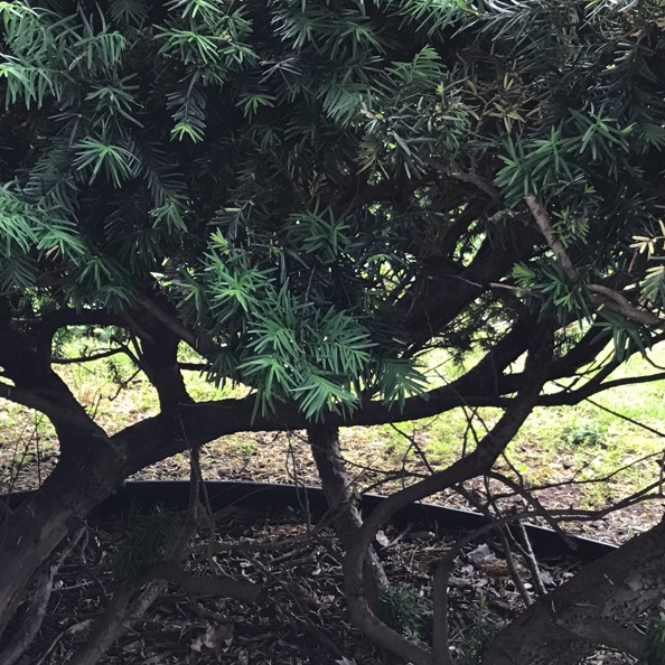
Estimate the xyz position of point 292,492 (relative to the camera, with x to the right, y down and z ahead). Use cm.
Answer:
(-18, 72, 442)

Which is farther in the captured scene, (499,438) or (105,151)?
(499,438)

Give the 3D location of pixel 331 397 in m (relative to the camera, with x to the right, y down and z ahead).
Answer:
(0.00, 0.11, 1.63)

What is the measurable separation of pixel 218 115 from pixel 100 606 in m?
2.52

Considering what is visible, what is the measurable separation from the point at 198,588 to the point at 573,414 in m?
3.17

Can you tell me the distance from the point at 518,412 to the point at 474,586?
1684 mm

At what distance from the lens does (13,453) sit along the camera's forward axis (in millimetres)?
5331

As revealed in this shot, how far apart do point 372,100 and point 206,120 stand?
1.10ft

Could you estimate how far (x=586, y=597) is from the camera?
2.49m

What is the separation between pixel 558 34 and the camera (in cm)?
154

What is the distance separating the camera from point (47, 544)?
3.33 meters

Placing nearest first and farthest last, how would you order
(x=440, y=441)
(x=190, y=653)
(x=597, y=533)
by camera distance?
(x=190, y=653), (x=597, y=533), (x=440, y=441)

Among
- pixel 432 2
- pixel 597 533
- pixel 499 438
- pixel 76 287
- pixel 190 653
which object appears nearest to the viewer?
pixel 432 2

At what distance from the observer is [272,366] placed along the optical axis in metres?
1.58

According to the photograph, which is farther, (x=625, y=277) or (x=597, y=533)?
(x=597, y=533)

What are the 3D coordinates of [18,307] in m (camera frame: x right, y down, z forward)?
(-0.81, -0.06, 2.60)

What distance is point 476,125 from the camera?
5.37 feet

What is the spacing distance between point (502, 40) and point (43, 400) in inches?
79.6

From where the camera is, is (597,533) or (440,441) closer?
(597,533)

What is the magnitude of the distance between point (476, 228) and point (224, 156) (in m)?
0.54

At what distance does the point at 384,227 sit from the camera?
1.86 metres

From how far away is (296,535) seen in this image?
3.94 m

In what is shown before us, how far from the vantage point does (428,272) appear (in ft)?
6.62
